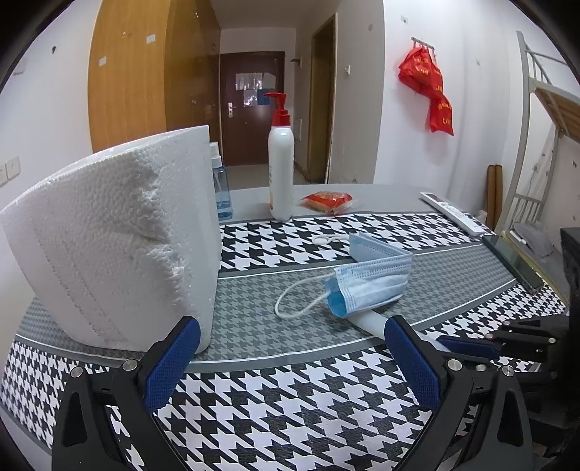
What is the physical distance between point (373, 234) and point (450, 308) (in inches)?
6.50

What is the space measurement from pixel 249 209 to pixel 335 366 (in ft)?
1.009

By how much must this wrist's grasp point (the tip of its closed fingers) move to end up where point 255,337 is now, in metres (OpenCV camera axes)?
(-0.031, 0.040, 0.053)

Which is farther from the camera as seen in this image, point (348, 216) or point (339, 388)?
point (348, 216)

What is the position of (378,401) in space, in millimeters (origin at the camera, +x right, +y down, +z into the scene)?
(66, 113, 132)

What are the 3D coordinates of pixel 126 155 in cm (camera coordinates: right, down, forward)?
(-7.2, -4.2, 7.0)

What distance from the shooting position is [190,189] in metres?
0.148

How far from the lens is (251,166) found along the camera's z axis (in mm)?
3495

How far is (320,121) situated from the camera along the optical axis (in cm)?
236.6

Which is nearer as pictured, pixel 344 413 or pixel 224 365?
pixel 344 413

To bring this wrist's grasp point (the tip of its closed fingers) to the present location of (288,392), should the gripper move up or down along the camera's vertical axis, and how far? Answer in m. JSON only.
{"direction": "down", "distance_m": 0.069}

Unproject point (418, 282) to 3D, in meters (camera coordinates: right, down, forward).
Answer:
(0.154, 0.037, 0.238)

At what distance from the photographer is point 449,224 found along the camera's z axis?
37.5cm

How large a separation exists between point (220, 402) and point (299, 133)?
343.4cm

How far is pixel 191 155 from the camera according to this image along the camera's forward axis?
15.0 centimetres

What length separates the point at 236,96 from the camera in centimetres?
287.4

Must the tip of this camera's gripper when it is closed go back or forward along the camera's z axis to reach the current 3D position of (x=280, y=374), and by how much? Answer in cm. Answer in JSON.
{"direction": "forward", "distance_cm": 2.4}

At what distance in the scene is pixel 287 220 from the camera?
35.7cm

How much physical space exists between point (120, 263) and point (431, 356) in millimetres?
159

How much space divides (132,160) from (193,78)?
211.5cm

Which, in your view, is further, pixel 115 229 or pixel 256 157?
pixel 256 157

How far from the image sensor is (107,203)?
0.260 feet

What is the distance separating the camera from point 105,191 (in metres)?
0.076

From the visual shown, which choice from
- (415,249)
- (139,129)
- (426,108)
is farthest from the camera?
(426,108)

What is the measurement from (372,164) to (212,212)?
1.337 meters

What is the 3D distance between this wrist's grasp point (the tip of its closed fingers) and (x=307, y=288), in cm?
10.5

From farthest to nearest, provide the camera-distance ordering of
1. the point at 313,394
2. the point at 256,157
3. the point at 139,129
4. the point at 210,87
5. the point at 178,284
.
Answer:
1. the point at 256,157
2. the point at 210,87
3. the point at 139,129
4. the point at 313,394
5. the point at 178,284
